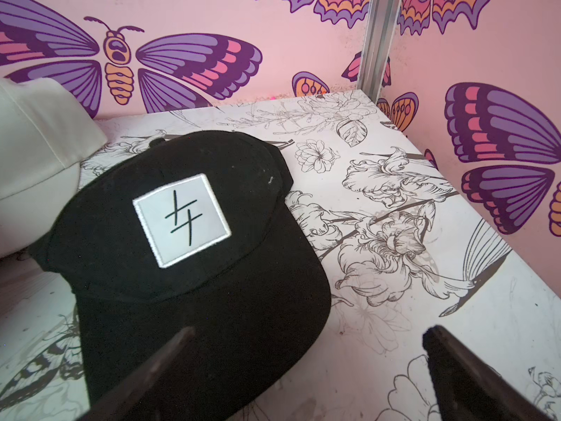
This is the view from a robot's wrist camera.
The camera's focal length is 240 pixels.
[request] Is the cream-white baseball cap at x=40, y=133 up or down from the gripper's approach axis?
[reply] You'd move up.
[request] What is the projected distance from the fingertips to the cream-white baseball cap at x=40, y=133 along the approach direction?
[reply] The cream-white baseball cap at x=40, y=133 is 19.5 cm ahead.
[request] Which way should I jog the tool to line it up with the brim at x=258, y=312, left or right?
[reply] That's left.
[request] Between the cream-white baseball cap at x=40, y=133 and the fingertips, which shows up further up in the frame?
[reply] The cream-white baseball cap at x=40, y=133 is further up in the frame.
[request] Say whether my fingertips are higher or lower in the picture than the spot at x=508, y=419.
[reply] The fingertips are higher in the picture.
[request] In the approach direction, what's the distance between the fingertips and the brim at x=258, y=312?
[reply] Around 4.7 cm to go.
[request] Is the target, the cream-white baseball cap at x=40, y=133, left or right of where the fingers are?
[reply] I'd say left.
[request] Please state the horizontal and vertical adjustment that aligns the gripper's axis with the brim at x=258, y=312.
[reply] Go 3.6 cm to the left and 3.9 cm down.
